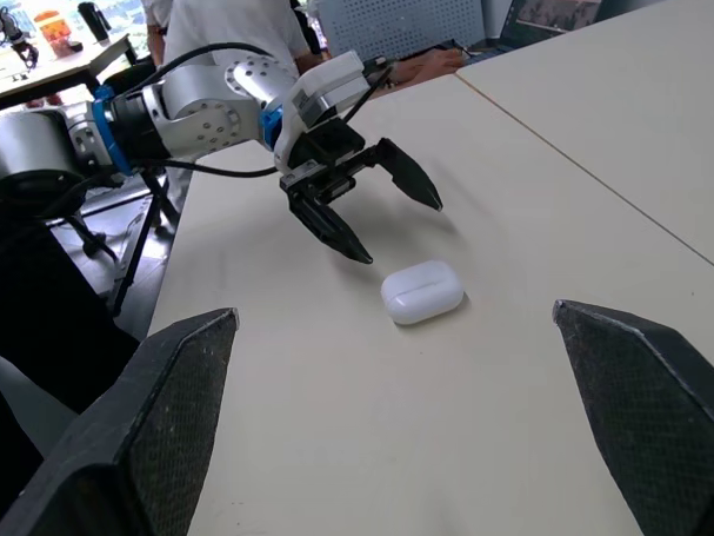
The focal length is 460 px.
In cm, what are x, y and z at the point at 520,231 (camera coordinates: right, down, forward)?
(12.8, -2.9, 35.1)

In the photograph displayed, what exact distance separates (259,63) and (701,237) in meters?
0.363

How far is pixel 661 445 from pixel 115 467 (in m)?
0.078

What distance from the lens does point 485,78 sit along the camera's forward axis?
24.32 inches

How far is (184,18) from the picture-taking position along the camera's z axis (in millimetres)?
1017

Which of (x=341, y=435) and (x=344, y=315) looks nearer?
(x=341, y=435)

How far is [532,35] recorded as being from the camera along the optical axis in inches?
37.85

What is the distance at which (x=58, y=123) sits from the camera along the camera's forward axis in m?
0.346

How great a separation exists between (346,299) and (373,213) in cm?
11.2

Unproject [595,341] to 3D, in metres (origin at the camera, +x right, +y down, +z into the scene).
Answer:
(0.047, 0.014, 0.086)

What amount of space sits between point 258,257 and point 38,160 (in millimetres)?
186

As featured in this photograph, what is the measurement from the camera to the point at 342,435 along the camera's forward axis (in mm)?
258

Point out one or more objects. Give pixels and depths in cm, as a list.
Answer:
- case (422,292): 30.5 cm

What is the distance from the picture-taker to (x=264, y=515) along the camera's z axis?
23.4 centimetres

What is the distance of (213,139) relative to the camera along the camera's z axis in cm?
37.8

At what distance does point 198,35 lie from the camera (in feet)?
3.375

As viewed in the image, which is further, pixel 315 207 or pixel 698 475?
pixel 315 207

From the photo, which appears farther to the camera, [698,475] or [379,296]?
[379,296]
